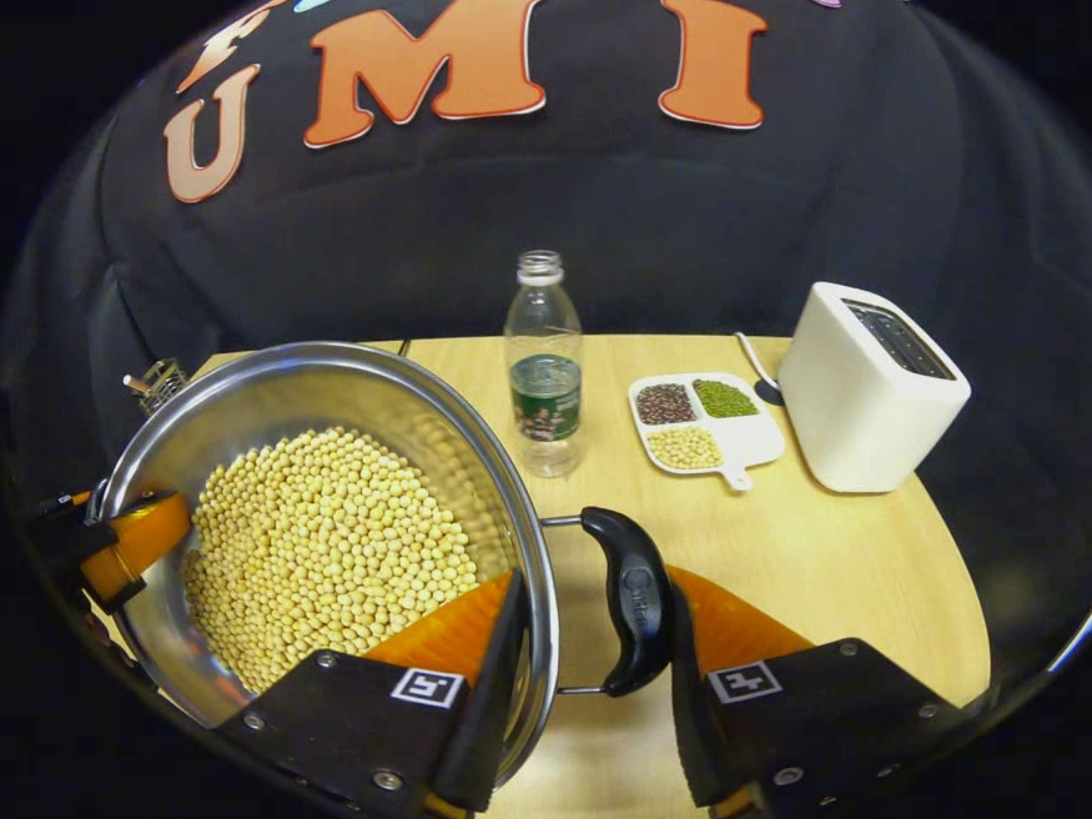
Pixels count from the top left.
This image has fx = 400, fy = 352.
(1) Is the width of the small bottle above 89 mm?
Solution: no
(2) I want the one farther from the camera, the small bottle or the divided snack tray. Answer in a sentence.
Solution: The divided snack tray is the more distant one.
(3) depth of the white toaster
Answer in a sentence.
Solution: Its depth is about 260 mm.
